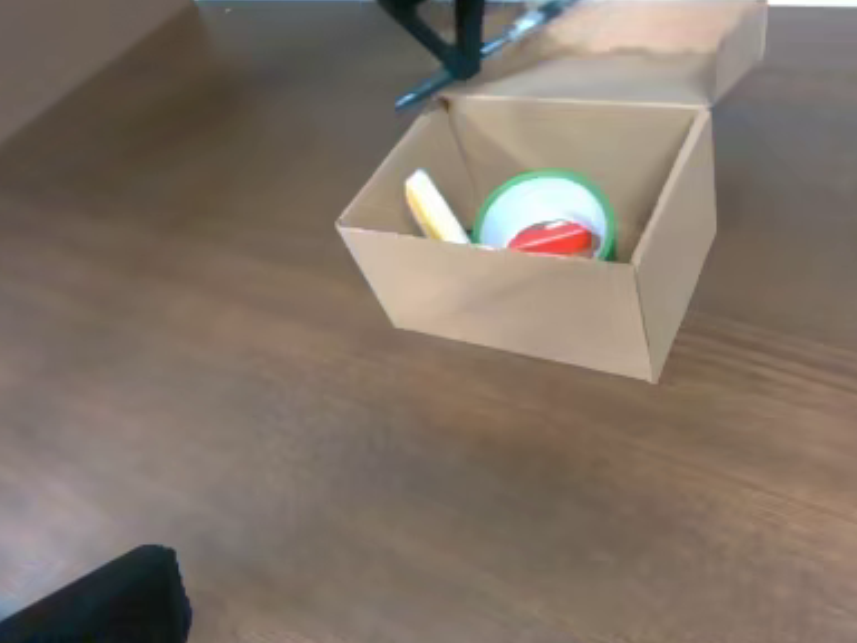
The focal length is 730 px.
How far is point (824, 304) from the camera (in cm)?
43.7
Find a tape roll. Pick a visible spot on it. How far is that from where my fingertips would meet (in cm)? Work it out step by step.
Where the fingertips would meet: at (529, 582), depth ≈ 9.5 cm
Tape roll: at (550, 195), depth ≈ 46.9 cm
Ahead = object depth - fingertip depth = 46.9 - 9.5 = 37.4 cm
Right of the fingertips ≈ 1.2 cm
Down from the fingertips ≈ -11.3 cm
Distance = √(ahead² + right² + down²) = √(37.4² + 1.2² + (-11.3)²) = 39.1 cm
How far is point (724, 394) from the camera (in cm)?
41.4
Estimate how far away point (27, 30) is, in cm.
87.0
